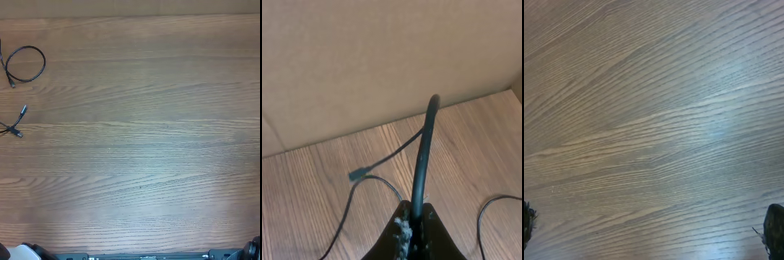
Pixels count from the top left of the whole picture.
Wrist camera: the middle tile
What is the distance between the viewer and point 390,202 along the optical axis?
47.6 centimetres

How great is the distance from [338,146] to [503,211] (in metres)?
0.39

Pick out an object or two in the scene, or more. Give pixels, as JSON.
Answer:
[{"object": "black cable", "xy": [422, 152]}]

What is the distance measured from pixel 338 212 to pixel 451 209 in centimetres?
22.8

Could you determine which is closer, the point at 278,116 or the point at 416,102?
the point at 278,116

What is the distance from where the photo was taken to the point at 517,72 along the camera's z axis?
0.60 metres

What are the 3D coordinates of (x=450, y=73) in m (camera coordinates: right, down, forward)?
(0.122, -0.116, 0.475)

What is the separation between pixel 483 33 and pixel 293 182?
0.45 metres

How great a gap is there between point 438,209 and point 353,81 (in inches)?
12.08

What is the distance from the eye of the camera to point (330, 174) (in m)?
0.49

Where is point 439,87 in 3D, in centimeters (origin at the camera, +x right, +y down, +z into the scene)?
(10.4, -9.4, 50.7)

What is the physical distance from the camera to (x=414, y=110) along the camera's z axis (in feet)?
1.84

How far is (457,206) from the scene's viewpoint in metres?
0.49

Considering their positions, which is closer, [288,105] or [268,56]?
[268,56]

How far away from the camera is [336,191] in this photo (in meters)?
0.47

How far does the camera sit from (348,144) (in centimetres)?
52.1

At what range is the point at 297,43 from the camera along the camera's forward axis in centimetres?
28.1

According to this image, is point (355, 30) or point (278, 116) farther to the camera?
point (278, 116)
